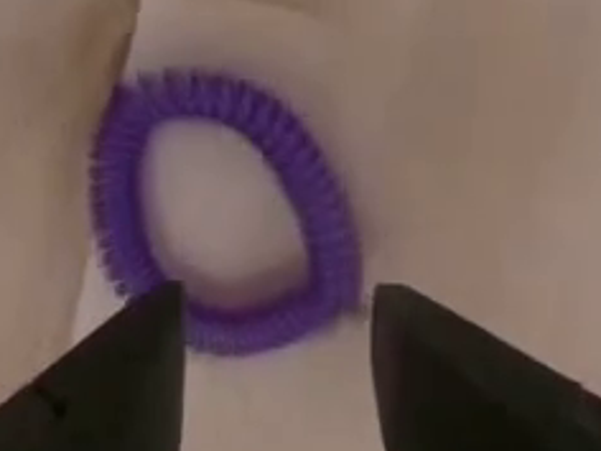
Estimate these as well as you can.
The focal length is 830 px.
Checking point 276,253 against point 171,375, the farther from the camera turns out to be point 276,253.
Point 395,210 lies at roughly 15 cm from the camera.
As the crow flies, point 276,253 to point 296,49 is 4 cm.
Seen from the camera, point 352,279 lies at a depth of 16 cm.
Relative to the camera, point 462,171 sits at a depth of 15 cm.
